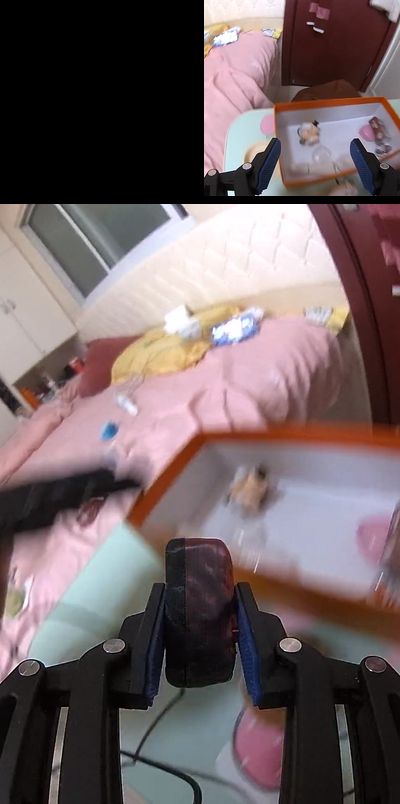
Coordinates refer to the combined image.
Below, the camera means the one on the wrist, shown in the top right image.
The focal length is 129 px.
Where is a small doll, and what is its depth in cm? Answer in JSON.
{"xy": [309, 132], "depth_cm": 22.1}
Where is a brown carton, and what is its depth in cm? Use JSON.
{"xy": [377, 127], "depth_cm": 24.6}
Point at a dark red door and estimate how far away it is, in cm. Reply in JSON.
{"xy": [331, 41], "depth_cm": 80.7}
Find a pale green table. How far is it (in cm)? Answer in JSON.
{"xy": [247, 126], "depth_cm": 24.2}
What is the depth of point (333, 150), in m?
0.231
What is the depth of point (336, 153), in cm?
22.8
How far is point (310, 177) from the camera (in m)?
0.186
